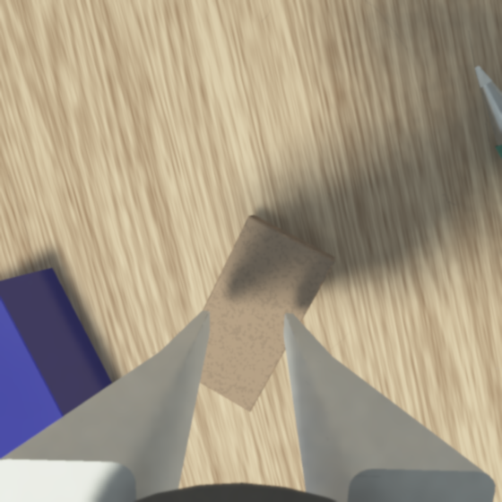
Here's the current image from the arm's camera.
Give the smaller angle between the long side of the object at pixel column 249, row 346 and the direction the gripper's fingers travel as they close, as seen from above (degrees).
65
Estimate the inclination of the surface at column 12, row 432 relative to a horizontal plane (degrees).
0
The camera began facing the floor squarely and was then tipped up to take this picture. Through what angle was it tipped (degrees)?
14
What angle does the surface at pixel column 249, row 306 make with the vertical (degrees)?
90
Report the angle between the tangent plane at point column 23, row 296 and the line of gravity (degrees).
0
